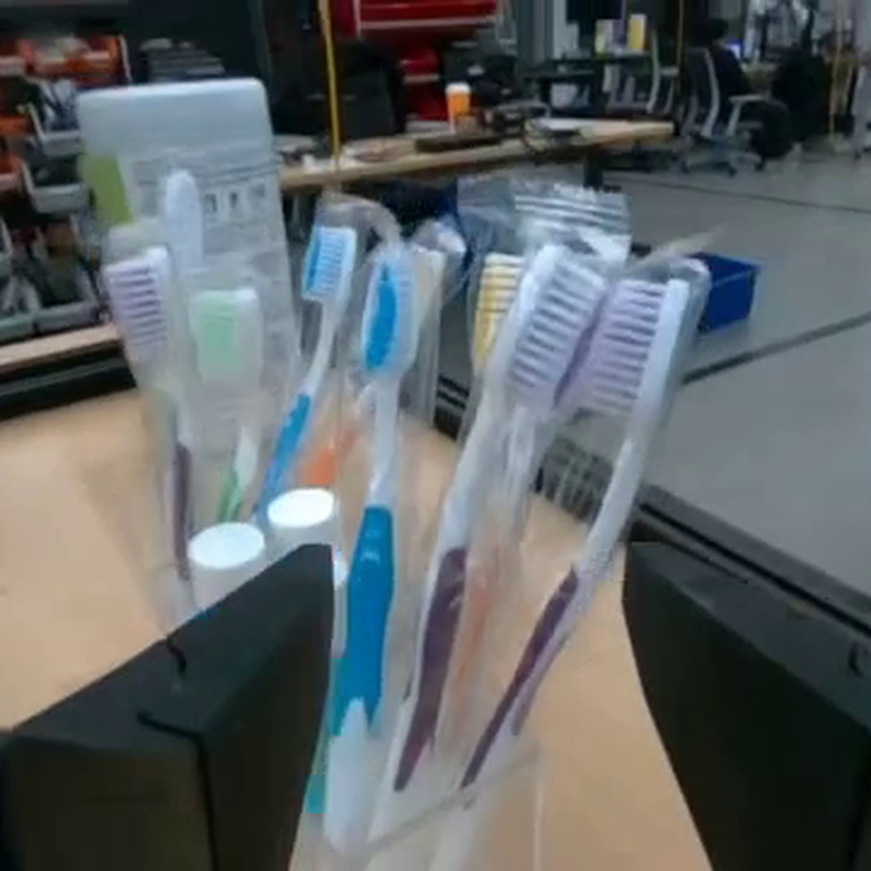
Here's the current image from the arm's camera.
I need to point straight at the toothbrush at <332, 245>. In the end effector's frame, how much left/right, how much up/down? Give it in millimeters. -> 36 left, 21 up
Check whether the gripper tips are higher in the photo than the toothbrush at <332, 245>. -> no
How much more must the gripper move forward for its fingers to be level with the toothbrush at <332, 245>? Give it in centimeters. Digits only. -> 19.9
